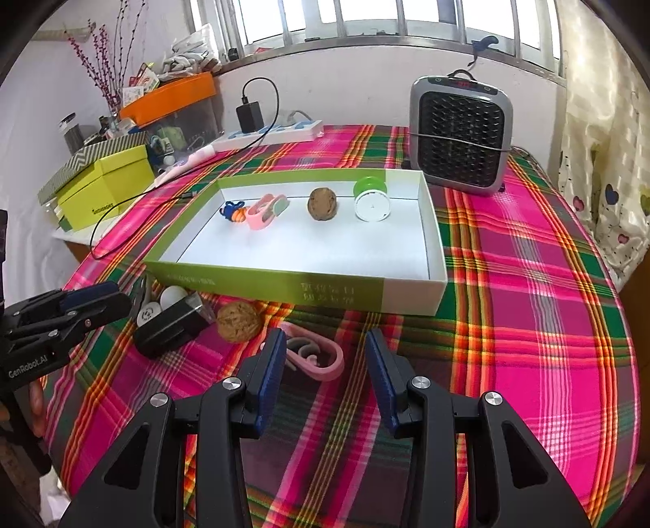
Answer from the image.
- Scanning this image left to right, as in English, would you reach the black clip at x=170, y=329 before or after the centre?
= before
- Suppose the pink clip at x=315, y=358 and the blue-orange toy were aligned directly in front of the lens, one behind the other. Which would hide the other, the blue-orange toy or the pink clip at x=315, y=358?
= the pink clip
